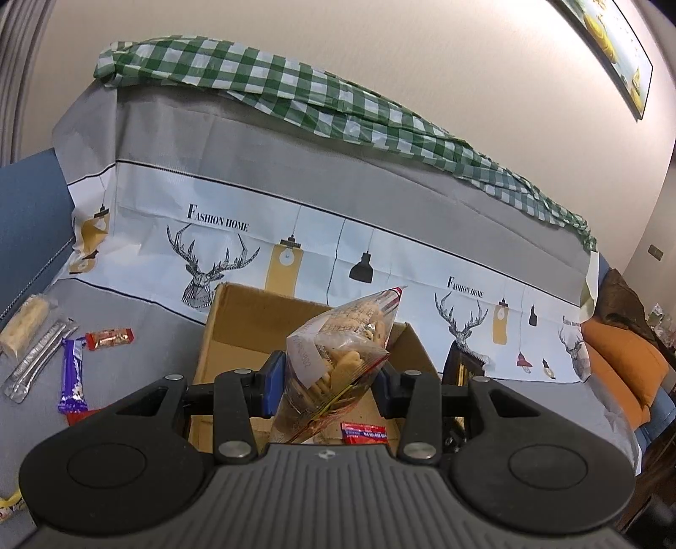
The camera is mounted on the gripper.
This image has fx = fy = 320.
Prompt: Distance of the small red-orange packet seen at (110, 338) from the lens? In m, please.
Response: Around 0.353 m

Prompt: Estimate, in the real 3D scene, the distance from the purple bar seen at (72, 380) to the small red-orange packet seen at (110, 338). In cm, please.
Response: Around 9.7 cm

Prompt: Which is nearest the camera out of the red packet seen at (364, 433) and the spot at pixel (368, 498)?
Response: The spot at pixel (368, 498)

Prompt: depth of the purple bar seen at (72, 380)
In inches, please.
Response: Around 10.4 in

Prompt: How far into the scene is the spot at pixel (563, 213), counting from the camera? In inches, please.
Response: Around 32.9 in

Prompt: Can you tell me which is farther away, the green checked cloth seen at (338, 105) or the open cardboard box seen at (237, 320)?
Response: The green checked cloth

